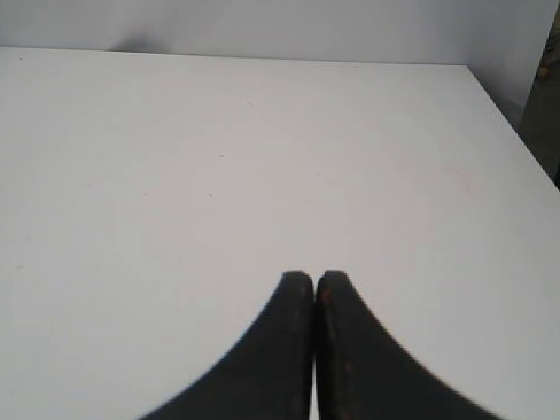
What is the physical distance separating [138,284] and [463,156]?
0.320 m

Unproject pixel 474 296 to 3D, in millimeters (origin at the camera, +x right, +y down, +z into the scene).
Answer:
(130, 58, 377)

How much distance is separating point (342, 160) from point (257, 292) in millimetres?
183

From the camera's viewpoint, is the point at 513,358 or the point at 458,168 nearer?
the point at 513,358

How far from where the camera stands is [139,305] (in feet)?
1.173

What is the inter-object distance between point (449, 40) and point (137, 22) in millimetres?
374

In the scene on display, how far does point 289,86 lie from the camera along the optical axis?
0.631 metres

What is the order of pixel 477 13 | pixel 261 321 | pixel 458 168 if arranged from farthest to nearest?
pixel 477 13
pixel 458 168
pixel 261 321

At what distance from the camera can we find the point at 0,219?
0.418 metres

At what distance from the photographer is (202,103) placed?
0.583 metres

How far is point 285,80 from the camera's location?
64.1 centimetres

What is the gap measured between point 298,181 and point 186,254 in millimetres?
125

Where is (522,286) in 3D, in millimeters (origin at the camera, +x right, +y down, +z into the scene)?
(167, 52, 387)

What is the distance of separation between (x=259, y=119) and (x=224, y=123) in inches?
1.43

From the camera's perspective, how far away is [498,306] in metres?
0.371

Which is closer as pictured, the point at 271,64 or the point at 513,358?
the point at 513,358

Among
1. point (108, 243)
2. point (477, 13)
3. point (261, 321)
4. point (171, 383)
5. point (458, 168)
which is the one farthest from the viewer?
point (477, 13)

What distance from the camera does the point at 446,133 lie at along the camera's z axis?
0.559 meters

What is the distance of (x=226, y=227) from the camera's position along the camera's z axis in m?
0.423

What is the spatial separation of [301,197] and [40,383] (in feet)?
0.749

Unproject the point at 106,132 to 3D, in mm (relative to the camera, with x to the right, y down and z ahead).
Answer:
(-159, -71, 525)

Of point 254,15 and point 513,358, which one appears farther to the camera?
point 254,15

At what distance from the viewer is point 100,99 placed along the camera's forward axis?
1.892 feet
